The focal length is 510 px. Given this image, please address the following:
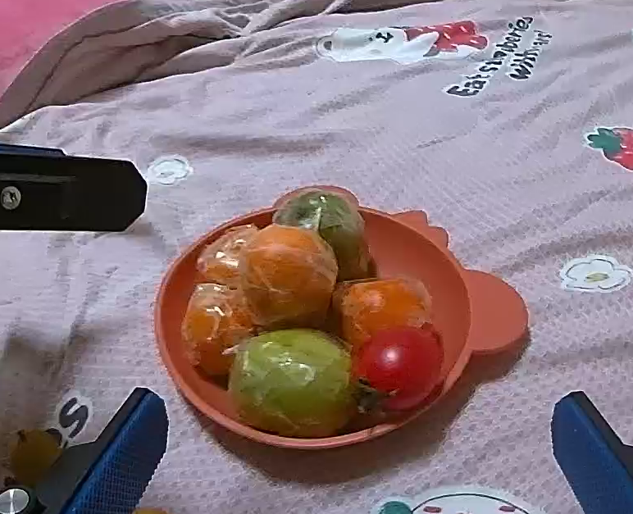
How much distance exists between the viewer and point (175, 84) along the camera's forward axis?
1.383ft

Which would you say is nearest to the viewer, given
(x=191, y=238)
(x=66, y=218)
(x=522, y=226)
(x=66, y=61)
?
(x=66, y=218)

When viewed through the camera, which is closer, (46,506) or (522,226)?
(46,506)

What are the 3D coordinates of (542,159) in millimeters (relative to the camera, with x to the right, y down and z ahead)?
(140, -62, 288)

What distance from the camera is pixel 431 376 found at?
0.161 m

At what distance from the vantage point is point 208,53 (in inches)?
18.89

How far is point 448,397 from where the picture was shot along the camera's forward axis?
18.1 cm

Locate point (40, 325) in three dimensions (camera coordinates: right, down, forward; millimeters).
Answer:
(-149, 36, 241)

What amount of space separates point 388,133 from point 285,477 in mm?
231

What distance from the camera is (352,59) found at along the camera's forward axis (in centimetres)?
44.0

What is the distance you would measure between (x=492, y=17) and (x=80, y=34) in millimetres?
452

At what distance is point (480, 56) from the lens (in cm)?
42.9

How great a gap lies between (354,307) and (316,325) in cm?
1.6

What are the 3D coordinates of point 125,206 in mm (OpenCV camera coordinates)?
(-50, -13, 125)

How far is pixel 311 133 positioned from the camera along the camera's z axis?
322 mm

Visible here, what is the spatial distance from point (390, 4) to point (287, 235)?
1.647 feet

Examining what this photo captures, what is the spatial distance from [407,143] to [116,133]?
218mm

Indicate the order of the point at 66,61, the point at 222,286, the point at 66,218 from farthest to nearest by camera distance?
the point at 66,61 > the point at 222,286 > the point at 66,218

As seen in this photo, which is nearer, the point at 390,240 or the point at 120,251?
the point at 390,240

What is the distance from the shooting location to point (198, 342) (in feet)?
0.664

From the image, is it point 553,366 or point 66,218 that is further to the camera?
point 553,366

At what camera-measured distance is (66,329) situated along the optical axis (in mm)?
237

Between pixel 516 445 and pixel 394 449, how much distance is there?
0.045m
